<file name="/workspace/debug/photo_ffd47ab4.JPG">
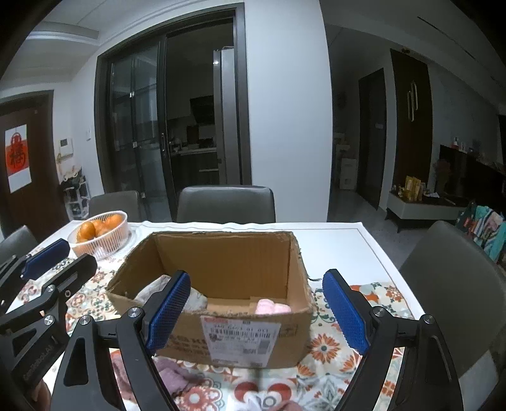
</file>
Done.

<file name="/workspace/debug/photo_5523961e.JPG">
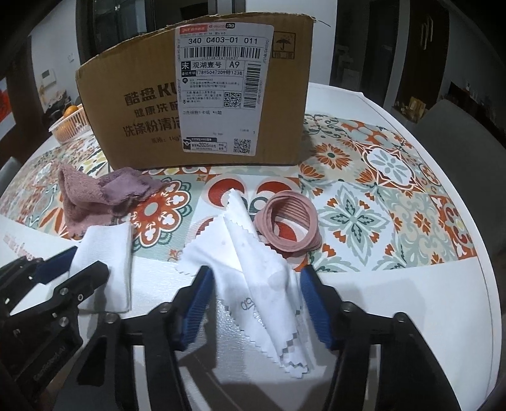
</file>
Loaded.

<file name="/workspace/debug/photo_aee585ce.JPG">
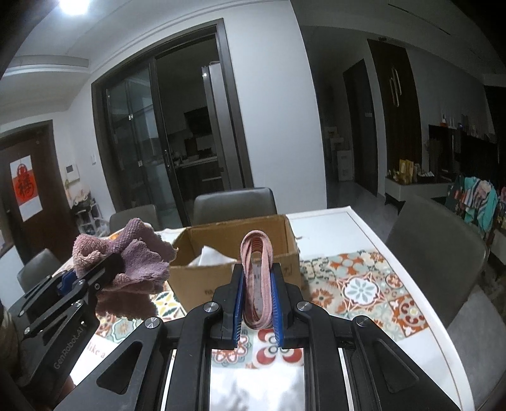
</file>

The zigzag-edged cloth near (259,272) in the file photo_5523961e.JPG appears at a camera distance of 0.12 m.
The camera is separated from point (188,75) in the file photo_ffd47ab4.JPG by 2.74 m.
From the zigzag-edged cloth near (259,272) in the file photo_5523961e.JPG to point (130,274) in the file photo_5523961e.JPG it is 0.10 m.
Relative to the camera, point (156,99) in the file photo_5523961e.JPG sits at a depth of 0.13 m.
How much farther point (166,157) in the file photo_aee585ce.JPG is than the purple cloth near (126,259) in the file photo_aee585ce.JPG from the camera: 1.46 m.
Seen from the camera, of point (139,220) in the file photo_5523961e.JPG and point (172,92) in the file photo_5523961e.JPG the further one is point (139,220) in the file photo_5523961e.JPG.
